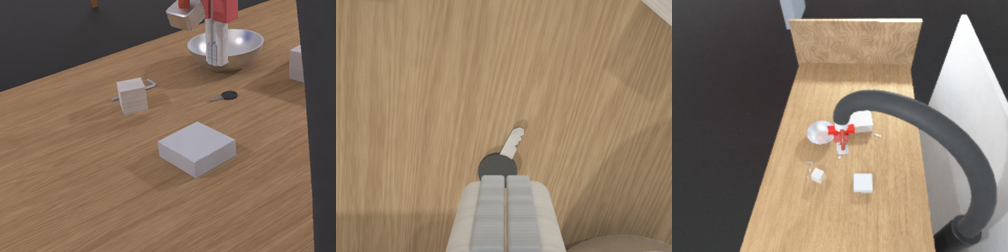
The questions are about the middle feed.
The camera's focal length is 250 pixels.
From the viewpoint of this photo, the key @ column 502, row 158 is fourteen centimetres away.
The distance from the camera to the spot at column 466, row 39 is twelve centimetres.
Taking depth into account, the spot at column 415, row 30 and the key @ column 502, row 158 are eight centimetres apart.
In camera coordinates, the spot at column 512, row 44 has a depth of thirteen centimetres.
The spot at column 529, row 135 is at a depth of fourteen centimetres.
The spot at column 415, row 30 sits twelve centimetres from the camera.
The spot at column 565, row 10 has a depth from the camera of twelve centimetres.
